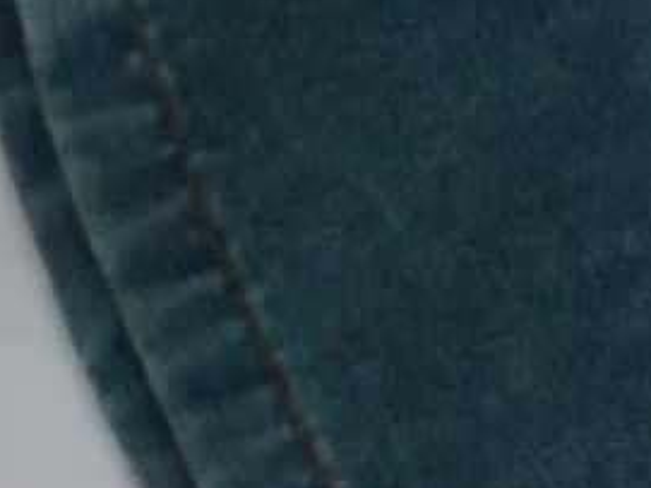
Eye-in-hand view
(1) In this picture, how far from the camera is the leg hems at pixel (152,260), in cm? Tell me briefly.
Solution: Roughly 20 cm.
(2) Does the gap between the lens and the surface at (594,323) exceed 40 cm?
Solution: No.
(3) The surface at (411,205) — depth, in cm? Tell me briefly.
Solution: About 20 cm.
(4) Determine the distance from the surface at (496,111) to the surface at (594,323). (in cm) Tell me briefly.
Solution: It's about 3 cm.
(5) Find out if the surface at (22,347) is farther than 50 cm from the camera
Solution: No.
(6) The surface at (426,263) — depth, in cm? Tell me briefly.
Solution: It's 20 cm away.
(7) Depth reading at the surface at (496,111), in cm? Tell me briefly.
Solution: I'd estimate 20 cm.
